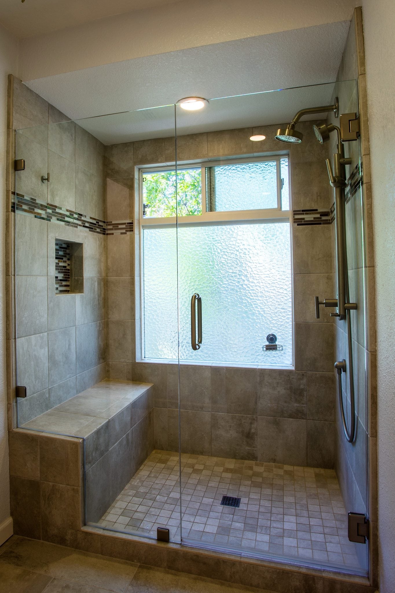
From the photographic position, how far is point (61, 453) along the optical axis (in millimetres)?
1764

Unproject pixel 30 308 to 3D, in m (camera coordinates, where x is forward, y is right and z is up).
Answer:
(1.93, -0.94, -0.07)

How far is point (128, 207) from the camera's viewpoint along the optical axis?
185 cm

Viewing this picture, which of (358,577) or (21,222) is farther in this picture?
(21,222)

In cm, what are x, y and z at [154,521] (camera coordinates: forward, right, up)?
(171, -21, -113)

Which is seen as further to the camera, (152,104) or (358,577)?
(152,104)

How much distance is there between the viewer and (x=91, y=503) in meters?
1.79

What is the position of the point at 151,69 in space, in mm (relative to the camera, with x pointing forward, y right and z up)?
(1842, -250, 1226)

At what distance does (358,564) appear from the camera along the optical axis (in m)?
1.45

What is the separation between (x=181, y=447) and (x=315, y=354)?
85 centimetres

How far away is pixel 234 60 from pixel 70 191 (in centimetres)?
113

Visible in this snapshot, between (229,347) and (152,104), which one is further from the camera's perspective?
(152,104)

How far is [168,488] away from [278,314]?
42.3 inches

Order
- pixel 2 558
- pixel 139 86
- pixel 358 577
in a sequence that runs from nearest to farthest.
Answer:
1. pixel 358 577
2. pixel 2 558
3. pixel 139 86

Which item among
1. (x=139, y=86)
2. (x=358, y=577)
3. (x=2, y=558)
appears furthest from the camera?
(x=139, y=86)

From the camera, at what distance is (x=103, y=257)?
1.91 m

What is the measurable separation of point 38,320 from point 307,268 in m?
1.51

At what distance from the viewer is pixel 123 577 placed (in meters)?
1.58

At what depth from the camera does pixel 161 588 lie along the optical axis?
4.96 ft

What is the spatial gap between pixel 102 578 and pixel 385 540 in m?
1.25

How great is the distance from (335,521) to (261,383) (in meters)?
0.73

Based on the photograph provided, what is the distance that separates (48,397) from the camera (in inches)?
77.2

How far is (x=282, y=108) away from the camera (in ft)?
5.41
